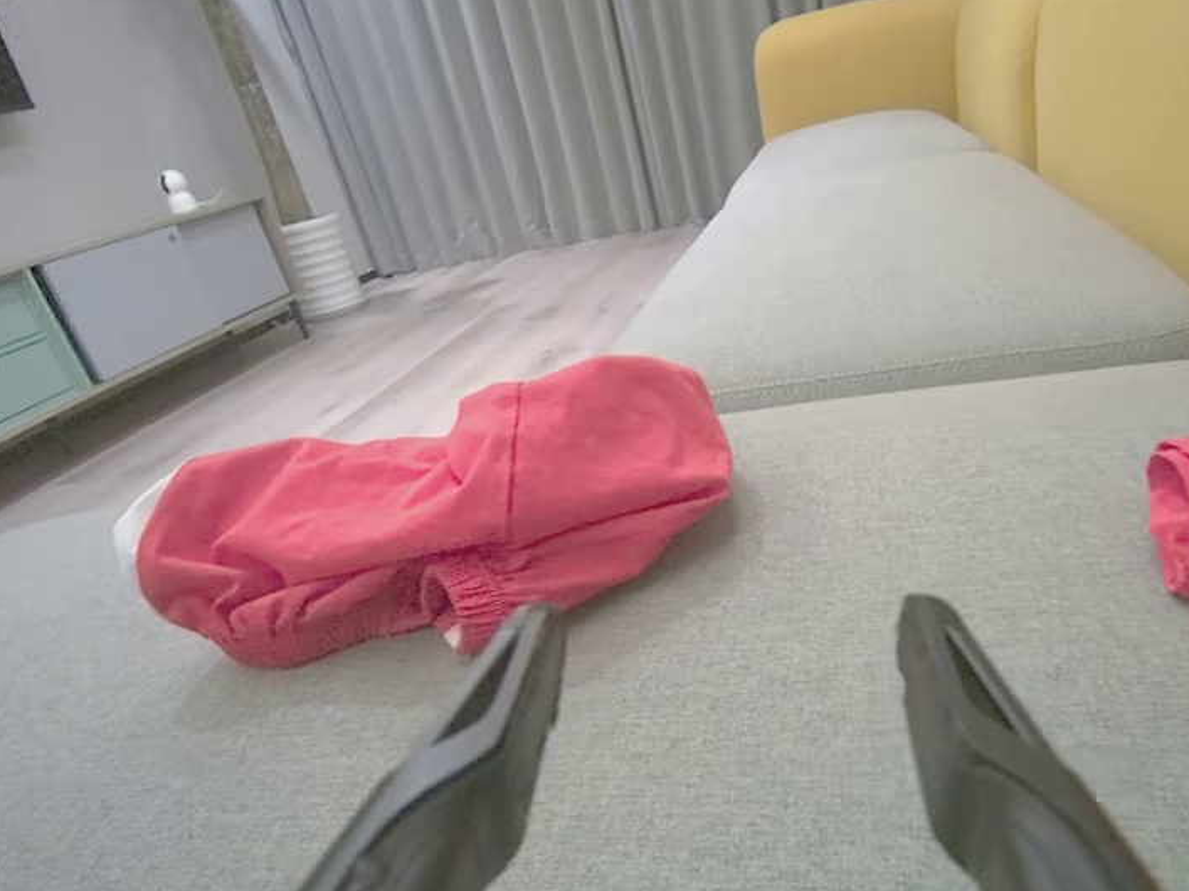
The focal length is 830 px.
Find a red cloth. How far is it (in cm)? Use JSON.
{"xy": [327, 545], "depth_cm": 31.0}
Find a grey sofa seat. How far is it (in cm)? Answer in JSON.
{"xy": [895, 268], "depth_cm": 78.1}
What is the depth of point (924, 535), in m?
0.337
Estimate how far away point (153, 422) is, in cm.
237.9
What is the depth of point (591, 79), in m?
3.499
